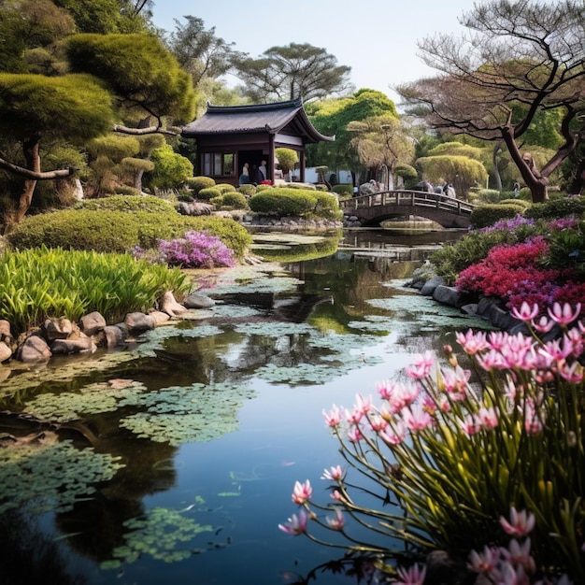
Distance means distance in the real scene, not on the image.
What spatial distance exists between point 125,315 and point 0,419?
109 inches

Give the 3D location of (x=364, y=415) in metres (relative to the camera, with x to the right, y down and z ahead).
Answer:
(0.27, 0.46, 2.34)

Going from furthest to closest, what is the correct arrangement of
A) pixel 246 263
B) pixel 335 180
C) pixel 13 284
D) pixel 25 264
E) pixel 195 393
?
1. pixel 335 180
2. pixel 246 263
3. pixel 25 264
4. pixel 13 284
5. pixel 195 393

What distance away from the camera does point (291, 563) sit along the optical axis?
2514mm

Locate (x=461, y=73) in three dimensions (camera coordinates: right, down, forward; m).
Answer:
(4.94, -6.42, 18.11)

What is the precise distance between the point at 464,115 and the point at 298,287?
447 inches

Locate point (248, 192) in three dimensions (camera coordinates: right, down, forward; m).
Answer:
(-2.26, -5.12, 31.52)

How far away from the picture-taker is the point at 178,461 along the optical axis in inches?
136

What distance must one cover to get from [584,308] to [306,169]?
40656mm

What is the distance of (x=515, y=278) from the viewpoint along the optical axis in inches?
289

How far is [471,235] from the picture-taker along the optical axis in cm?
1068

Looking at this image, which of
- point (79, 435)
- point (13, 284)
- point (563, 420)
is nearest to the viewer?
point (563, 420)

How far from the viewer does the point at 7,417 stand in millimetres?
4062

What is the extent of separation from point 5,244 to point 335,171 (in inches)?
1470

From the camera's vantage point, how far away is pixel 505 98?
17.7 metres

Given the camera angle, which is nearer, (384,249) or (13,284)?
(13,284)

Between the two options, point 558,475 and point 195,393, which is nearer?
point 558,475

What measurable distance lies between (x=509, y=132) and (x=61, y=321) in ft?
51.3

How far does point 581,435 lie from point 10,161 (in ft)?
50.1

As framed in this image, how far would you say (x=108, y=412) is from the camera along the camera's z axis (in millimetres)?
4156

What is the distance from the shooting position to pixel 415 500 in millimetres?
2246

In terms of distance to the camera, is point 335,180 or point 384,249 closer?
point 384,249

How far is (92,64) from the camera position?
1080 centimetres
